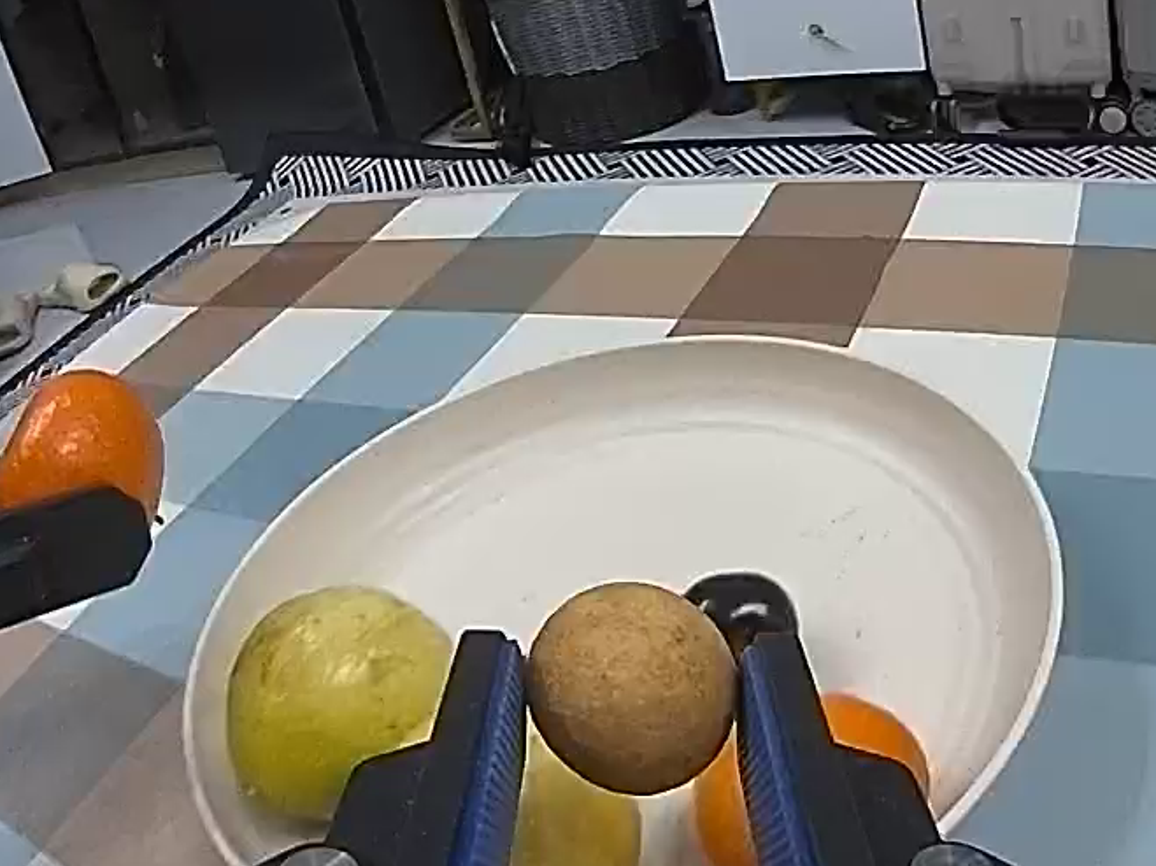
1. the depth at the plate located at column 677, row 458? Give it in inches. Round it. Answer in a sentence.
The camera sees the plate located at column 677, row 458 at a depth of 12 in.
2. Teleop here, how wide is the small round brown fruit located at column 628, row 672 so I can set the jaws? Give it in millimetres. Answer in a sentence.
The true width of the small round brown fruit located at column 628, row 672 is 24 mm.
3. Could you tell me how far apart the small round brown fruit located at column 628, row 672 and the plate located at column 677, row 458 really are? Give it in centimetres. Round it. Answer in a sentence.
The actual distance between the small round brown fruit located at column 628, row 672 and the plate located at column 677, row 458 is close to 18 cm.
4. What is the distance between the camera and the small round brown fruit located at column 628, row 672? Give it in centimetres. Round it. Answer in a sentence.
Seen from the camera, the small round brown fruit located at column 628, row 672 lies at a depth of 11 cm.
